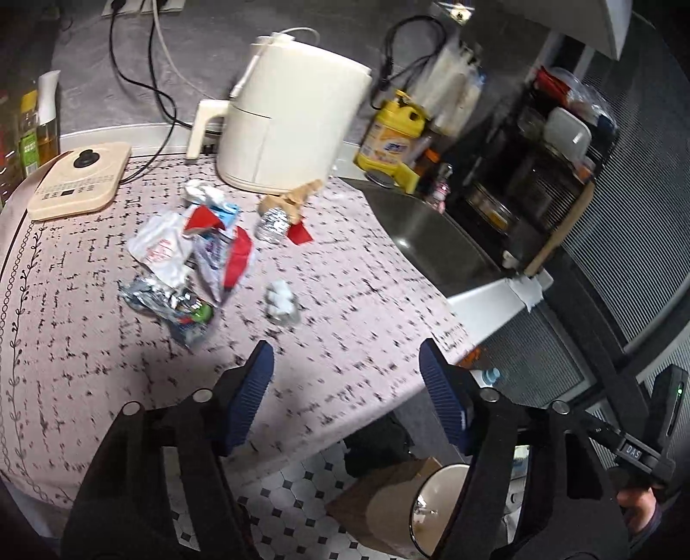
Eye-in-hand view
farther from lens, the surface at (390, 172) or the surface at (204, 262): The surface at (390, 172).
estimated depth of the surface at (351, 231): 43.3 centimetres.
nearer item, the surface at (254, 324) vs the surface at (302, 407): The surface at (302, 407).
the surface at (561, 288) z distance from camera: 62.9 centimetres.
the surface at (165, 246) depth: 22.9 centimetres.
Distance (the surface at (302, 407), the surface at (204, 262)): 15.9 centimetres.
